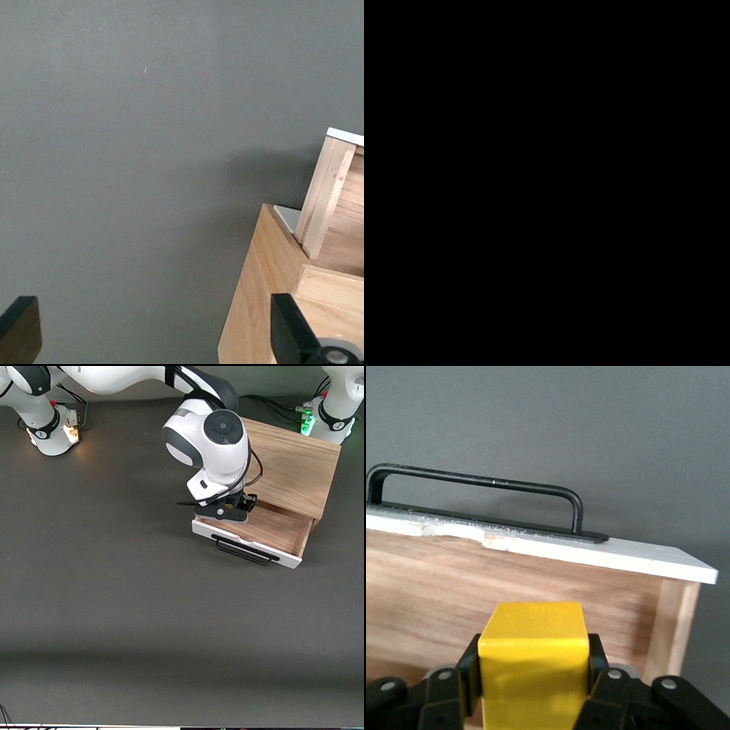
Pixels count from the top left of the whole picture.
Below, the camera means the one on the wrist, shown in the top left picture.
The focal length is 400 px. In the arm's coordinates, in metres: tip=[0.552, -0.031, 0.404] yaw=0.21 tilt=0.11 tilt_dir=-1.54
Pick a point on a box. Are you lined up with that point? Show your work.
Box: at (246, 331)
Where the gripper would land: (181, 156)
Offset right in the picture ≈ 0.083 m
Offset up in the picture ≈ -0.214 m
Picture right, in the arm's axes = (cos(yaw), sin(yaw)) = (cos(0.21), sin(0.21)) = (0.978, 0.208)
Picture up, in the arm's axes = (-sin(yaw), cos(yaw)) = (-0.208, 0.978)
Move = offset right × picture right + offset up × picture up = 0.083 × (0.978, 0.208) + (-0.214) × (-0.208, 0.978) = (0.126, -0.192) m
Target = tip + move = (0.552, -0.031) + (0.126, -0.192) = (0.678, -0.223) m
Length of the move = √(0.126² + (-0.192)²) = 0.230 m
Lined up (within 0.02 m)? 0.230 ≥ 0.02, so no
